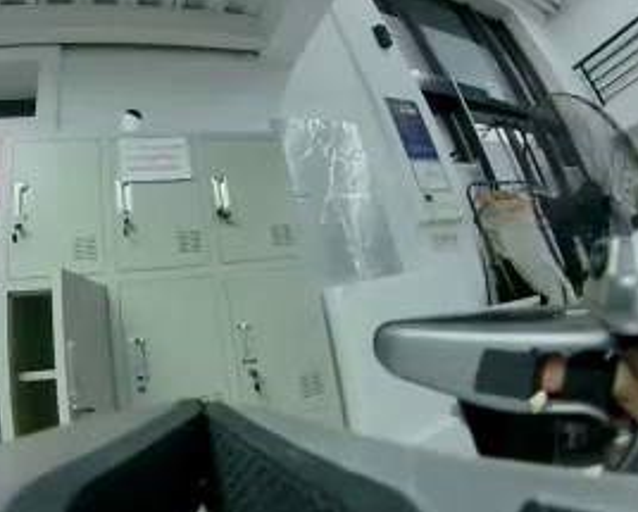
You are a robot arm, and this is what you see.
Input: Could you figure out which of the surface at 279,329 and the surface at 532,155 is farther away?
Output: the surface at 532,155
Input: Does the surface at 522,108 or the surface at 86,227 sit farther from the camera?
Output: the surface at 522,108
Input: Camera-to-surface at 201,198 range?
Output: ~99.9 cm
Input: Quick one: depth of the surface at 182,227?
Output: ~94.6 cm
Input: The surface at 63,58 is how far from the camera?
Output: ~129.9 cm
